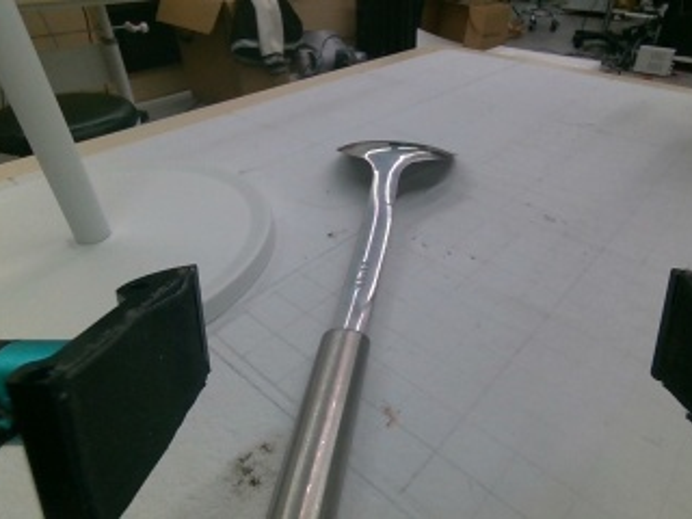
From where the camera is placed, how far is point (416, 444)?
175mm

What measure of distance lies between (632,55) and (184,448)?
3769mm

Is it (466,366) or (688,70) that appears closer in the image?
(466,366)

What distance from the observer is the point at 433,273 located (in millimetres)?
260

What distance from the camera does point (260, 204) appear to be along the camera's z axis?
0.31 metres

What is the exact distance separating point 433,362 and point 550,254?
0.12 m

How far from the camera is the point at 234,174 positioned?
1.133 ft

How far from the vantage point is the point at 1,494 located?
16.8 centimetres

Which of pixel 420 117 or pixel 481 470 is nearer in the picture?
pixel 481 470

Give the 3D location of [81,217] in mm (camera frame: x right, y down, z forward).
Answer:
(-147, -24, 271)

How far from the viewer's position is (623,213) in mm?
308

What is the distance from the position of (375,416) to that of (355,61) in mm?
2549

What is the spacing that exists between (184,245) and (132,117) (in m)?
1.02

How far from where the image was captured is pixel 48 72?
168.1cm

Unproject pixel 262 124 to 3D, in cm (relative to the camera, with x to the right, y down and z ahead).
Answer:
(-8.0, -13.2, 46.1)

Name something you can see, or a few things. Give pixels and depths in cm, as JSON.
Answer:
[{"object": "handle", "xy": [318, 431], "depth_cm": 18.1}]

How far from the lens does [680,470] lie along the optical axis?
160mm

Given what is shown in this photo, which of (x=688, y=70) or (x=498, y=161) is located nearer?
(x=498, y=161)
